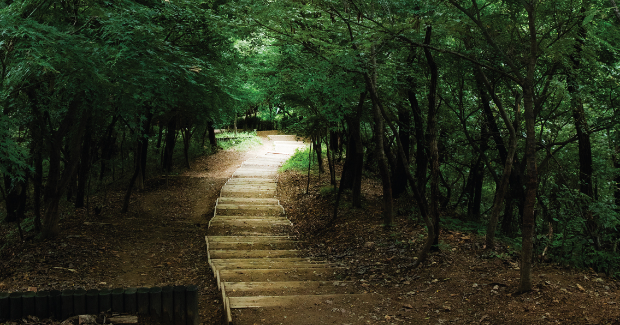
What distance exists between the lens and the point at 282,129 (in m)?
32.3

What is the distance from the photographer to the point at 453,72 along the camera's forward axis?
8075mm

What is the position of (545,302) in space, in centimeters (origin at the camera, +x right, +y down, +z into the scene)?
(262, 156, 418)

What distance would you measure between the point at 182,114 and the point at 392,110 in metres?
7.42

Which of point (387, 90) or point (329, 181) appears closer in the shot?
point (387, 90)

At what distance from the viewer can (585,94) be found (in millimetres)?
7237

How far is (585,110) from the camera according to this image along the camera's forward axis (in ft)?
26.9

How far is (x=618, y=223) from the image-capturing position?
5.49 metres

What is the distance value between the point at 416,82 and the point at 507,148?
330cm

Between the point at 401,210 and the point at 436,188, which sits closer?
the point at 436,188

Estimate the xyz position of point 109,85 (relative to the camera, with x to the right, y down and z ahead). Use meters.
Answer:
(-2.98, -1.15, 5.58)

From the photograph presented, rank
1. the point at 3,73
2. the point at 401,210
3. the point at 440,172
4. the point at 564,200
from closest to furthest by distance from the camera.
1. the point at 3,73
2. the point at 564,200
3. the point at 401,210
4. the point at 440,172

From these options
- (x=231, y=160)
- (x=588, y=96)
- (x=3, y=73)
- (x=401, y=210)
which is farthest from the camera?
(x=231, y=160)

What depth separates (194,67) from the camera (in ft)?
22.6

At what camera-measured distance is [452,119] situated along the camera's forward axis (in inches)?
394

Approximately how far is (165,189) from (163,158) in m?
3.65

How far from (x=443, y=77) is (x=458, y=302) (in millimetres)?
5206

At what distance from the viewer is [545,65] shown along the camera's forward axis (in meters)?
7.78

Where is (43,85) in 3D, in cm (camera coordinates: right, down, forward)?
(-481, -139, 680)

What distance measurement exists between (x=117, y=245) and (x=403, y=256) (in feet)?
19.7

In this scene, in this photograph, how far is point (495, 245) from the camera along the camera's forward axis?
264 inches

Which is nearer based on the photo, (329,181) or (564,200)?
(564,200)

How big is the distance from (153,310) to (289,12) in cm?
532
